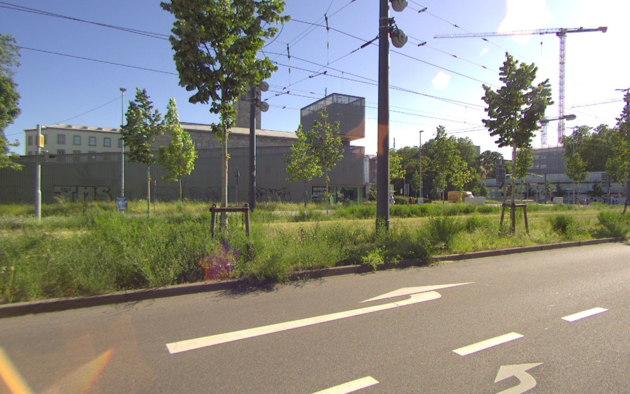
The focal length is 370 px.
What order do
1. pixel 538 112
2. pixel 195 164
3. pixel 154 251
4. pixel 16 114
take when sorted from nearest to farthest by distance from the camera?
pixel 154 251 → pixel 538 112 → pixel 16 114 → pixel 195 164

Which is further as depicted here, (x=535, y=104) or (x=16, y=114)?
(x=16, y=114)

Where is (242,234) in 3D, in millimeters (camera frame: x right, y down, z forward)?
(-1333, 646, 6724)

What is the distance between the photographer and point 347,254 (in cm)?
713

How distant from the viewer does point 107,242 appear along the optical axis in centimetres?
655

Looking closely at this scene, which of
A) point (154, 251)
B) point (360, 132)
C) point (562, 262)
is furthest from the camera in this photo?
point (360, 132)

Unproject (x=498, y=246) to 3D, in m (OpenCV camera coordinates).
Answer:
(4.48, 1.16, 9.09)

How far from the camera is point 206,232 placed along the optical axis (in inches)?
244

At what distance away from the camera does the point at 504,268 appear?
706cm

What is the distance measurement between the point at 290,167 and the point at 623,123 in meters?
24.9

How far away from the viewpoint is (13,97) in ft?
93.8

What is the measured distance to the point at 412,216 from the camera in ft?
63.9

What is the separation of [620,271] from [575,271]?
896 mm

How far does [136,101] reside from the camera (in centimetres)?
1617

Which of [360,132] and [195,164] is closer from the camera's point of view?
[195,164]

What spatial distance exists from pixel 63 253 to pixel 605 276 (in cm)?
924

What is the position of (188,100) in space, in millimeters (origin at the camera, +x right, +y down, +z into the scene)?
(-2285, -1674, 6594)

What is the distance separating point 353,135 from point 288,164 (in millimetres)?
15192

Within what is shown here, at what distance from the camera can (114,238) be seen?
6.41m

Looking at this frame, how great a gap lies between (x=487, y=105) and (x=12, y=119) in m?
34.2

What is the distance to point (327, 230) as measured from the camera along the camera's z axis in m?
9.86

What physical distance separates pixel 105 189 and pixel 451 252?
111ft

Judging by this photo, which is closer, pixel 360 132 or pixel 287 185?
pixel 287 185
